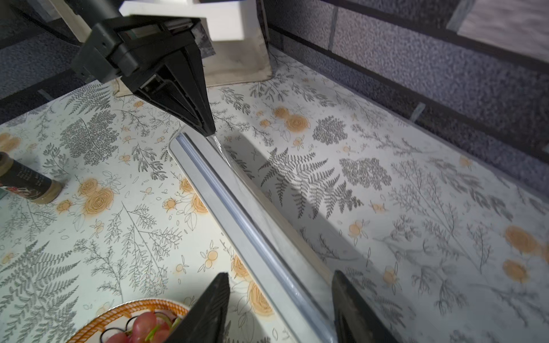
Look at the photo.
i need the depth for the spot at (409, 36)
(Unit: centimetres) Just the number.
29.8
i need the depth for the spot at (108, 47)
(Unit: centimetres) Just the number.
13.4
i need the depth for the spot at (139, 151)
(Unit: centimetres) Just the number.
34.8
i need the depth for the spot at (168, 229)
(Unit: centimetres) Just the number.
26.7
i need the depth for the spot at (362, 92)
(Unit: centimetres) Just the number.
40.4
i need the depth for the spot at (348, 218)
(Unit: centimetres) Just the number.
25.3
